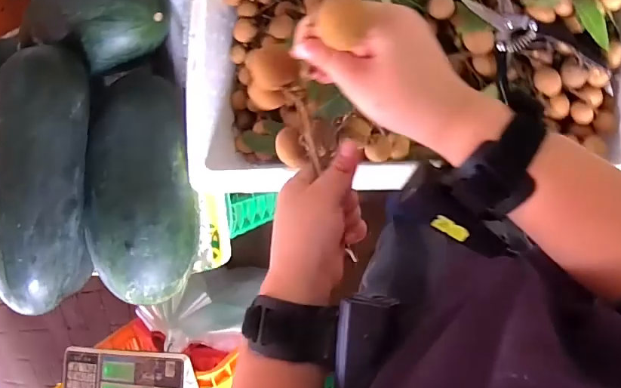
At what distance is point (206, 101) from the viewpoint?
1.845ft

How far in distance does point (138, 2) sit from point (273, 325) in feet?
1.40

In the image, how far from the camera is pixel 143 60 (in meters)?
0.57

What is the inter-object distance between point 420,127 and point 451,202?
2.29 inches

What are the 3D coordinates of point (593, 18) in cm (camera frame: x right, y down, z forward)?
(26.4, -18.4, 37.3)

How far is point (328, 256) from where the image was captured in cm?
29.0

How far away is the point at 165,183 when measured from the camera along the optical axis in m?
0.51

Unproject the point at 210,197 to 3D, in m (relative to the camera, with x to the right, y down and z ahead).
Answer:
(-0.132, 0.003, 0.599)

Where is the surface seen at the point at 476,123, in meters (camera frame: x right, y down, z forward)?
(0.079, -0.035, 0.212)

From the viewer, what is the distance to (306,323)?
0.901 feet

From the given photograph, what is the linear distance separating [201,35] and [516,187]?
43.3 cm

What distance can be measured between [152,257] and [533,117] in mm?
420

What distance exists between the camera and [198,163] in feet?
1.90

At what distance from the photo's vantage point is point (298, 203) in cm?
29.1

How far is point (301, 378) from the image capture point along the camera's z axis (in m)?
0.27

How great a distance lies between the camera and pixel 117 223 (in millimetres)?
483
